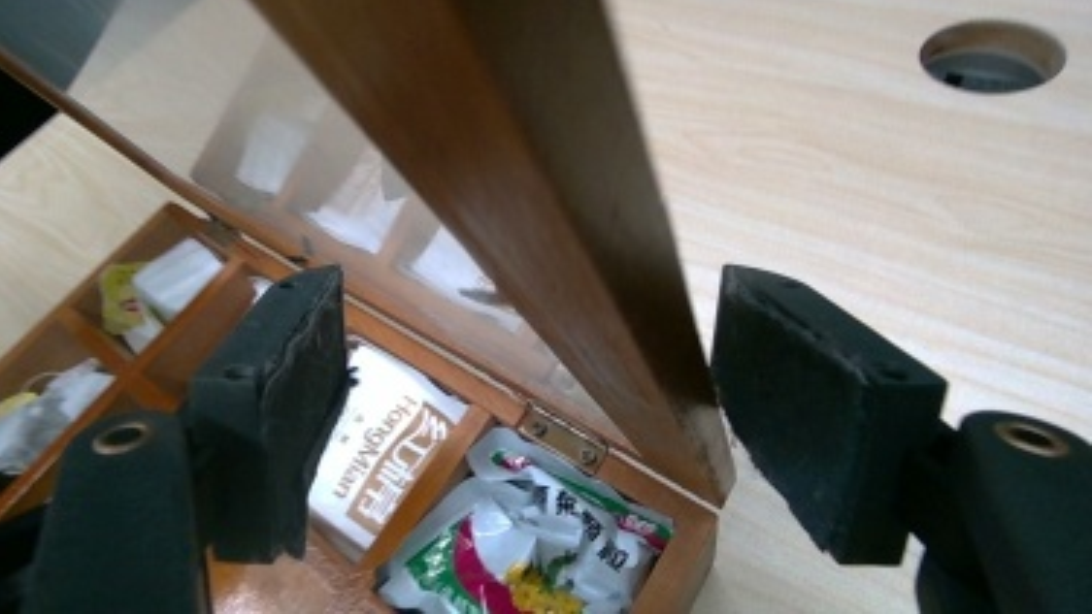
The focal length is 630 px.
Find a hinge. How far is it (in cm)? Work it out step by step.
Pixel: (540, 426)
Edge pixels: (526, 419), (600, 459)
Span in the image = sqrt((600 - 526)^2 + (459 - 419)^2) = 84 px
Physical span ≈ 2.2 cm
Depth = focal length * physical span / span in the image = 630 * 2.2 / 84 = 16.5 cm
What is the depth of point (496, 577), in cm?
15.5
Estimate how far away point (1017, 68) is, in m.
0.265
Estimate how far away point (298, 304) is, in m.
0.087
